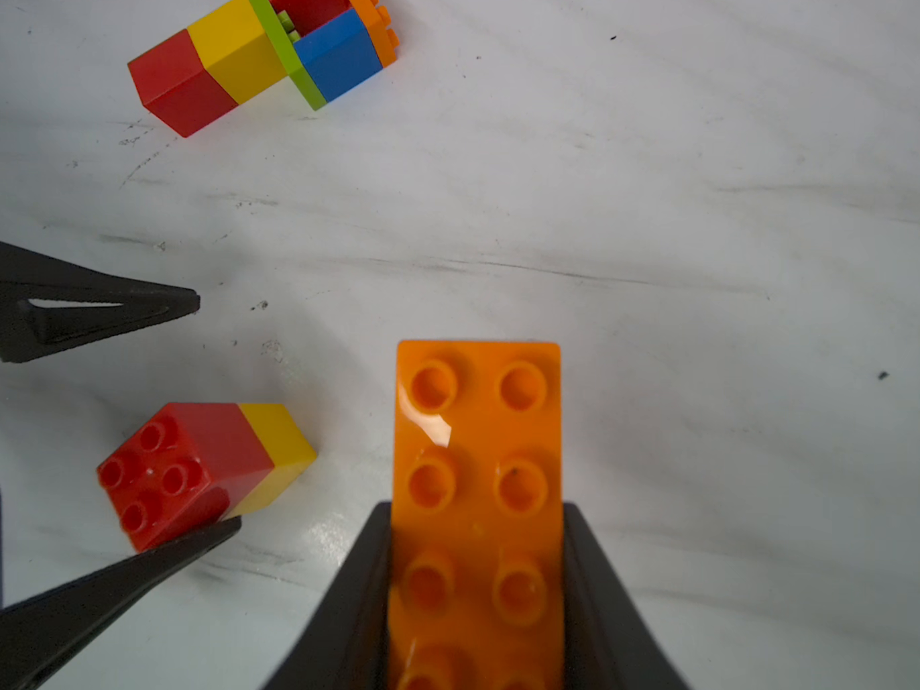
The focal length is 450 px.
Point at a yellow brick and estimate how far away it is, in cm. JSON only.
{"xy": [231, 42], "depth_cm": 24.4}
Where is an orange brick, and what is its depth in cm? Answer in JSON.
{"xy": [477, 523], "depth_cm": 7.8}
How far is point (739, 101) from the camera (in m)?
0.242
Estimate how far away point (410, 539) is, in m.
0.078
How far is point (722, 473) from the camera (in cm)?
19.9
